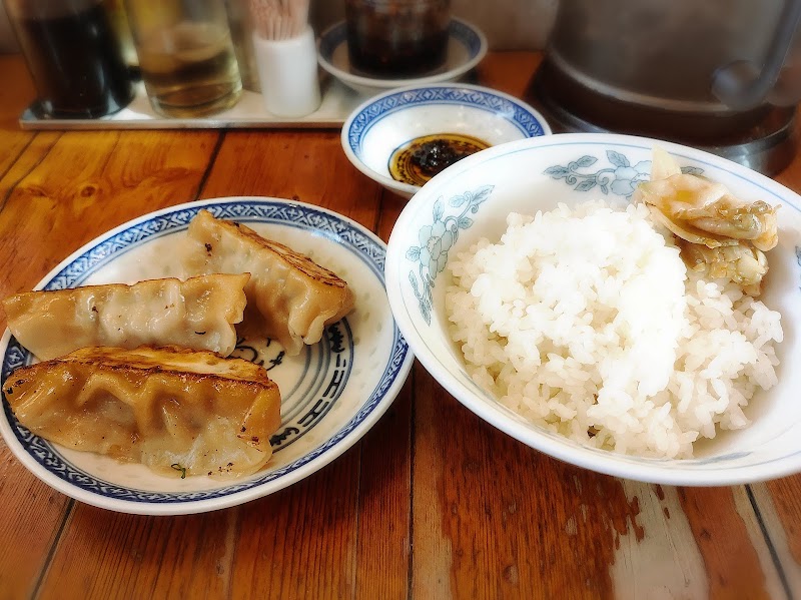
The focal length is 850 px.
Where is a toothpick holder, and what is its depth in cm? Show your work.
Location: (288, 74)
Opposite edges: (282, 40), (295, 116)
Size in pixels = sqrt((295 - 282)^2 + (116 - 40)^2) = 77 px
Real size ≈ 4.2 cm
Distance from the camera = focal length * real size / size in pixels = 850 * 4.2 / 77 = 46.4 cm
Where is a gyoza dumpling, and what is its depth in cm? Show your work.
Location: (271, 280)
Opposite edges: (189, 224), (329, 323)
Size in pixels = sqrt((329 - 189)^2 + (323 - 224)^2) = 171 px
Real size ≈ 7.2 cm
Distance from the camera = focal length * real size / size in pixels = 850 * 7.2 / 171 = 35.8 cm
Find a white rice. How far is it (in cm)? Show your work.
Location: (608, 331)
Opposite edges: (449, 267), (767, 388)
Size in pixels = sqrt((767 - 449)^2 + (388 - 267)^2) = 340 px
Real size ≈ 12.3 cm
Distance from the camera = focal length * real size / size in pixels = 850 * 12.3 / 340 = 30.8 cm
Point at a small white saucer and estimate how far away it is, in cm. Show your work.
Location: (365, 85)
Opposite edges: (319, 63), (486, 53)
Size in pixels = sqrt((486 - 319)^2 + (63 - 53)^2) = 167 px
Real size ≈ 9.9 cm
Distance from the camera = focal length * real size / size in pixels = 850 * 9.9 / 167 = 50.4 cm
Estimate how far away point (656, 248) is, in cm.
31.8
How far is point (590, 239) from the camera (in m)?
0.32
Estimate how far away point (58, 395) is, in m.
0.32
